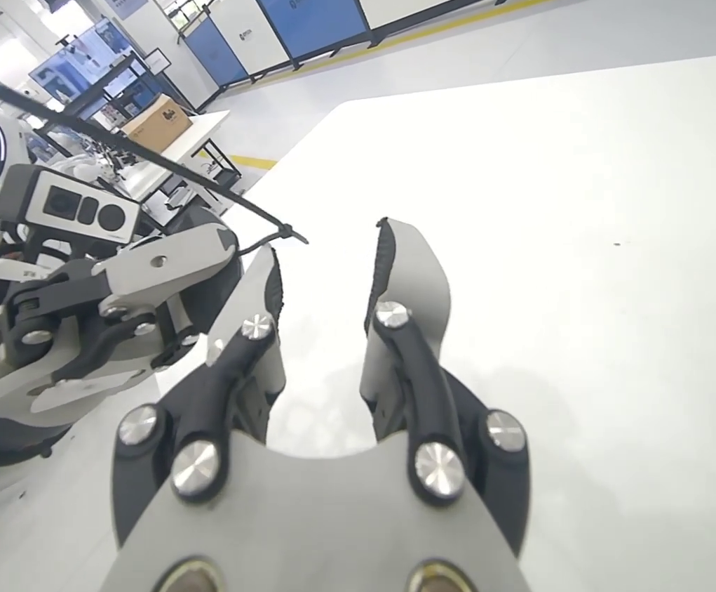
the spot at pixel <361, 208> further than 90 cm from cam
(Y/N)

N

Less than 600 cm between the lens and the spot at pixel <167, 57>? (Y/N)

Y

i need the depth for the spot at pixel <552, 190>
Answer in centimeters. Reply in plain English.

Looking through the camera, the spot at pixel <552, 190> is about 28.2 cm away.

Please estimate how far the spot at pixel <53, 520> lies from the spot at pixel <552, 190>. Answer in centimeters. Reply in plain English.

The direct distance between the spot at pixel <53, 520> and the spot at pixel <552, 190> works out to 208.5 cm.

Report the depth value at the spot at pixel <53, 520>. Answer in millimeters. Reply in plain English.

The z-distance from the camera to the spot at pixel <53, 520> is 1345 mm.

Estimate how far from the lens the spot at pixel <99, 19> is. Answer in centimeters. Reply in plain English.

The estimated depth of the spot at pixel <99, 19> from the camera is 326.2 cm.

